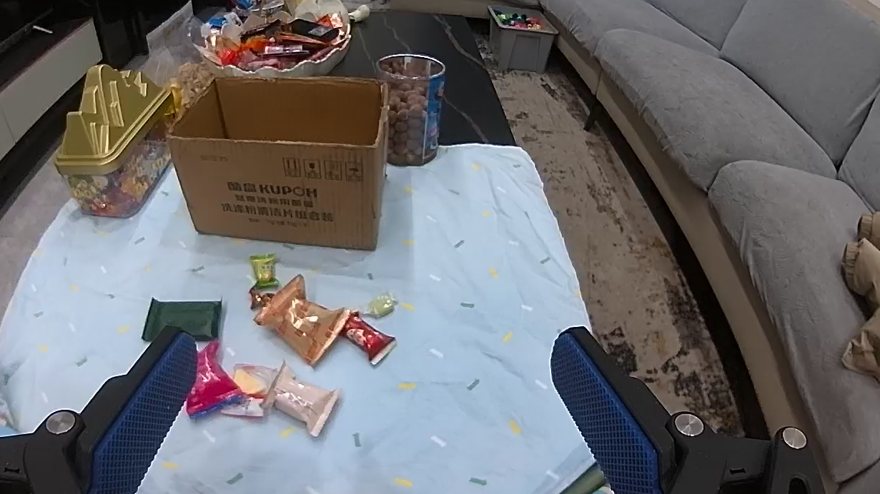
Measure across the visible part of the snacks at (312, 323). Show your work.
Physical size ≈ 7.5 cm
Edge pixels: (274, 294), (334, 340)
Size in pixels = √((334 − 274)² + (340 − 294)²) = 76 px
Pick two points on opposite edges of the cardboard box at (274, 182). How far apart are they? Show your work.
Physical size ≈ 20.5 cm
Edge pixels: (270, 241), (283, 80)
Size in pixels = √((283 − 270)² + (241 − 80)²) = 162 px
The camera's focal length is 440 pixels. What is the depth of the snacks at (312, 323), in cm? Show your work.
Depth = focal length × physical size / size in pixels = 440 × 7.5 / 76 = 43.4 cm
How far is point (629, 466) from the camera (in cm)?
6.6
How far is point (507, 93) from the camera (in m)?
1.667
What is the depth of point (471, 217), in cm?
56.0
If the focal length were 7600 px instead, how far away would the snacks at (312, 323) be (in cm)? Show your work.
Depth = focal length × physical size / size in pixels = 7600 × 7.5 / 76 = 750.0 cm
